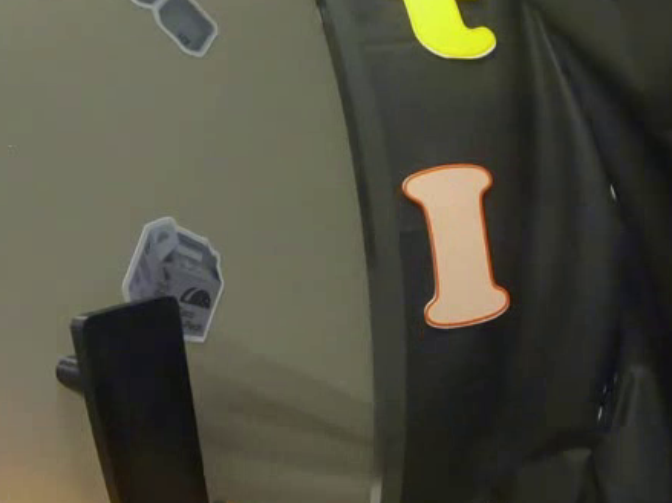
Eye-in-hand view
**Question:** Please identify which of pixel (135, 323) and pixel (277, 188) is nearest the camera.
**Answer:** pixel (135, 323)

**Question:** which is nearer, pixel (241, 381) or pixel (369, 16)
**Answer:** pixel (241, 381)

**Question:** How far does pixel (548, 234) lie from the point of view of this shot?
**Answer:** approx. 31.6 cm

**Question:** In this picture, how far from the camera is pixel (525, 38)?
**Answer:** approx. 30.5 cm

**Question:** What's the depth to pixel (429, 456)?
**Answer:** approx. 33.7 cm

**Question:** how far apart pixel (429, 456) and pixel (369, 16)
**Answer:** approx. 35.6 cm

**Question:** Estimate the real-world distance between pixel (135, 323) and pixel (241, 381).
**Answer:** approx. 4.5 cm

